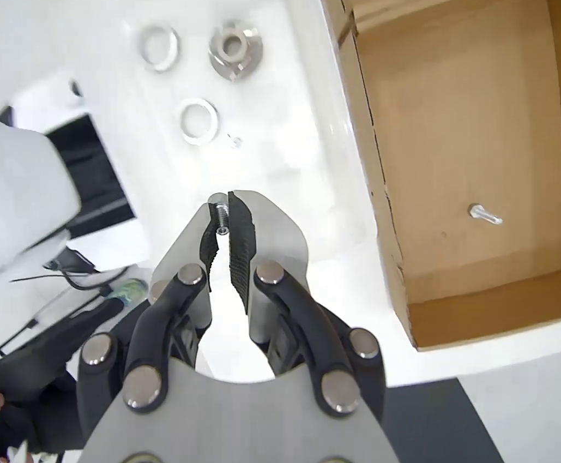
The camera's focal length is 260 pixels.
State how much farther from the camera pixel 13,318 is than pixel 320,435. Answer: The gap is 129.3 cm.
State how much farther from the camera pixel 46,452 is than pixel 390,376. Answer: The gap is 43.4 cm.
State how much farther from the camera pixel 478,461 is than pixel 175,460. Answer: The gap is 71.5 cm.
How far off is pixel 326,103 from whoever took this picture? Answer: About 26.8 cm.
